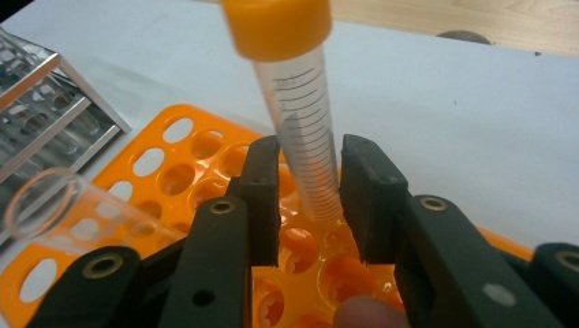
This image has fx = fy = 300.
<question>Does the orange-capped tube near (x=301, y=116) or the orange rack near (x=164, y=160) sit farther from the camera?
A) the orange rack B) the orange-capped tube</question>
<answer>A</answer>
<question>How far is the orange-capped tube near (x=301, y=116) to the orange rack near (x=164, y=160)?
A) 10.6cm B) 20.1cm</question>
<answer>A</answer>
<question>Let me know the depth of the surface at (x=535, y=243).
A) 25.3cm B) 14.1cm</question>
<answer>B</answer>
<question>Which one is closer up, the surface at (x=190, y=164) or the surface at (x=55, y=82)?
A) the surface at (x=55, y=82) B) the surface at (x=190, y=164)</question>
<answer>B</answer>
<question>What's the distance to the surface at (x=515, y=302) from the camera position?
A) 7.8cm B) 4.5cm C) 13.5cm D) 2.6cm</question>
<answer>B</answer>
